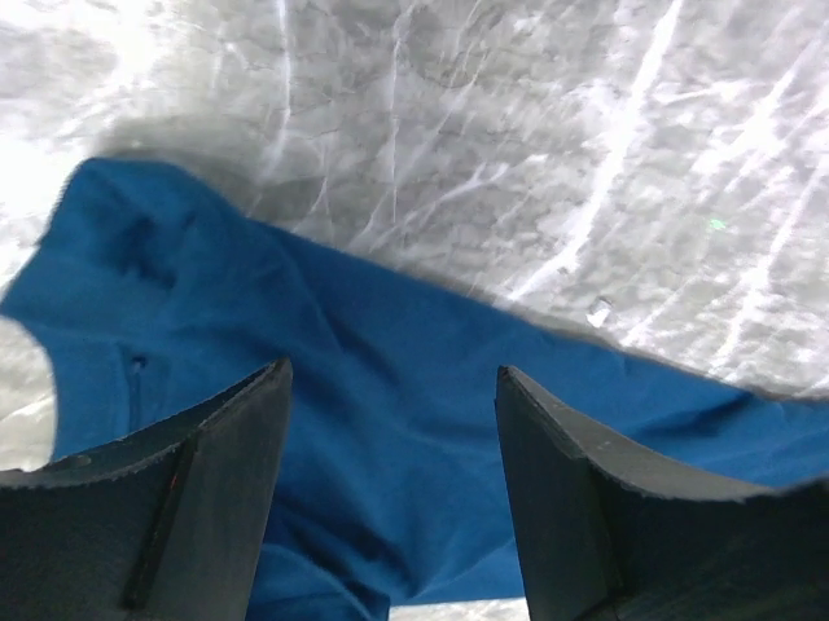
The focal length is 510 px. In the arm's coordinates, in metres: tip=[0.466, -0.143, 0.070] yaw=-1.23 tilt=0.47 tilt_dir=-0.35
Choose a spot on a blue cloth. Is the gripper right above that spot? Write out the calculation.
Blue cloth: pixel (157, 296)
Spot straight below the gripper: (359, 299)
Gap right in the picture ~ -0.067 m
Gap up in the picture ~ 0.012 m
Picture right, in the arm's axes = (cos(yaw), sin(yaw)) = (cos(-1.23), sin(-1.23)) = (0.334, -0.942)
Picture up, in the arm's axes = (-sin(yaw), cos(yaw)) = (0.942, 0.334)
Move = gap right * picture right + gap up * picture up = -0.067 * (0.334, -0.942) + 0.012 * (0.942, 0.334) = (-0.011, 0.067) m
Goal = tip + move = (0.466, -0.143) + (-0.011, 0.067) = (0.455, -0.076) m
Length of the move = sqrt((-0.011)**2 + 0.067**2) = 0.068 m
Lined up (within 0.02 m)? 0.068 >= 0.02, so no
